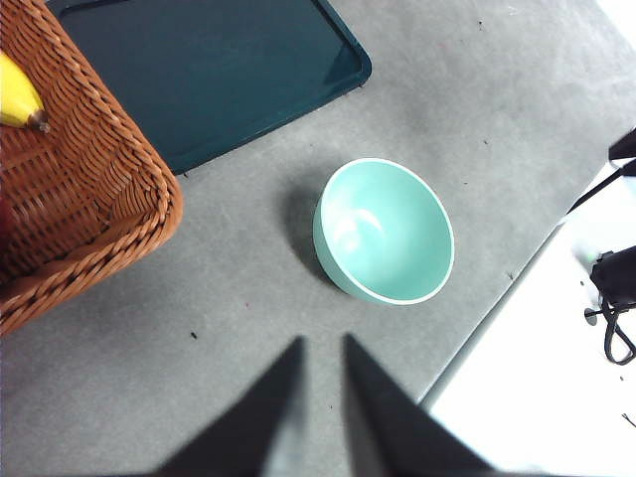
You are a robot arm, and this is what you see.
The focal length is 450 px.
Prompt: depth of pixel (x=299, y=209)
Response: 15 inches

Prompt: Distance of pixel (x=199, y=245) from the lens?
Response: 13 inches

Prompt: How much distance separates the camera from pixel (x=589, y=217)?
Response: 22 inches

